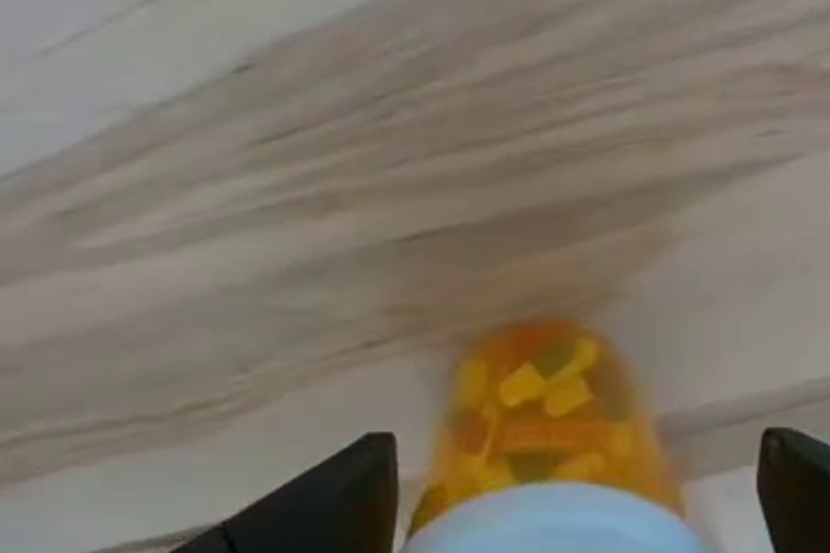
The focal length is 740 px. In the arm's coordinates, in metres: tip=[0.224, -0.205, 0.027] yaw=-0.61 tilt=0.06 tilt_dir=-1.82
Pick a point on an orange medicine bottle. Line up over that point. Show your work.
Orange medicine bottle: pixel (549, 547)
Spot straight below the gripper: (578, 465)
Error right in the image ~ -0.007 m
Error up in the image ~ 0.012 m, after correcting for the viewing angle (in raw pixels, the point is below the landing spot)
Image right, in the arm's axes = (cos(yaw), sin(yaw)) = (cos(-0.61), sin(-0.61)) = (0.820, -0.573)
Image up, in the arm's axes = (-sin(yaw), cos(yaw)) = (0.573, 0.820)
Move = error right * image right + error up * image up = -0.007 * (0.820, -0.573) + 0.012 * (0.573, 0.820) = (0.001, 0.014) m
Target = tip + move = (0.224, -0.205) + (0.001, 0.014) = (0.225, -0.191) m
Length of the move = sqrt(0.001**2 + 0.014**2) = 0.014 m
Lined up before the move (within 0.02 m)? 0.014 < 0.02, so yes
